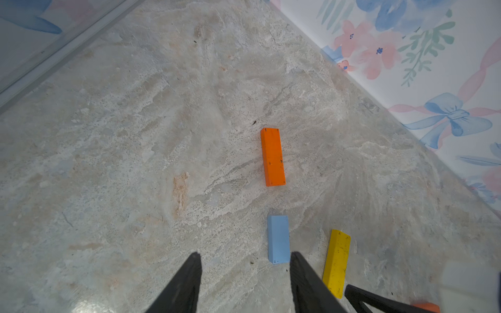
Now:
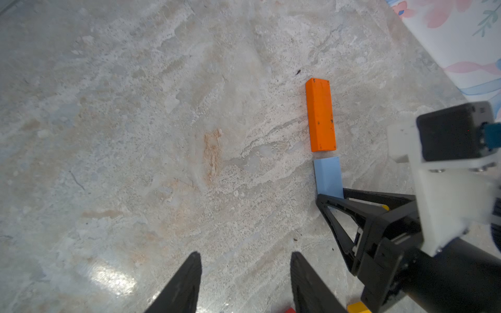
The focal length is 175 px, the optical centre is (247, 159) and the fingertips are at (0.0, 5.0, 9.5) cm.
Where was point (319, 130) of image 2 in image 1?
[270, 169]
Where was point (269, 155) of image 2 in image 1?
[229, 191]
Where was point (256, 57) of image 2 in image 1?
[218, 114]
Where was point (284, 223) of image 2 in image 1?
[242, 248]
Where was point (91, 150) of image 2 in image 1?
[81, 195]
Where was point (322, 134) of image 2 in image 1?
[273, 172]
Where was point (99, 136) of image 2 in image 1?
[88, 184]
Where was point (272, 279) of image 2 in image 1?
[230, 299]
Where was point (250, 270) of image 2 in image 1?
[211, 291]
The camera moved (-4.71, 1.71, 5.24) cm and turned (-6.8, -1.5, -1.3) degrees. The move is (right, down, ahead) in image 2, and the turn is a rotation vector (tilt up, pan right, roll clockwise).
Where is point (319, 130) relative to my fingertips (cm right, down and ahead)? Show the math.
In image 1: (270, 169)
Lens distortion: small
Without the rotation = (270, 169) rotated by (6.8, 1.5, 1.3) degrees = (275, 149)
Shift in x = 275 − 319 = -44 px
Pixels from centre = 275 − 247 = 28 px
Depth = (focal length × move right − pixels from centre × move ahead) ÷ shift = (175 × (-4.71) − 28 × 5.24) ÷ (-44) = (-824.25 − 146.72) ÷ (-44) = -970.97 ÷ (-44) = 22.1 cm
Right of the camera ≈ 9.2 cm
Down from the camera ≈ -3.4 cm
From the fingertips = (right, down, depth) − fingertips = (9.2, -3.4, 22.1) − (0.0, 5.0, 9.5) = (9.2, -8.4, 12.6) cm
If I closed now, would that point be between the fingertips? no
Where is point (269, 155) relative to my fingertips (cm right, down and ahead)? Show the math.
In image 1: (229, 191)
Lens distortion: small
Without the rotation = (229, 191) rotated by (6.8, 1.5, 1.3) degrees = (233, 169)
Shift in x = 233 − 269 = -36 px
Pixels from centre = 233 − 247 = -14 px
Depth = (focal length × move right − pixels from centre × move ahead) ÷ shift = (175 × (-4.71) − (-14) × 5.24) ÷ (-36) = (-824.25 − (-73.36)) ÷ (-36) = -750.89 ÷ (-36) = 20.9 cm
Right of the camera = (x − centre x) × depth ÷ focal length = (269 − 247) × 20.9 ÷ 175 = 2.6 cm
Down from the camera = (y − centre y) × depth ÷ focal length = (155 − 159) × 20.9 ÷ 175 = -0.5 cm
From the fingertips = (right, down, depth) − fingertips = (2.6, -0.5, 20.9) − (0.0, 5.0, 9.5) = (2.6, -5.5, 11.4) cm
If I closed now, would that point be between the fingertips? no
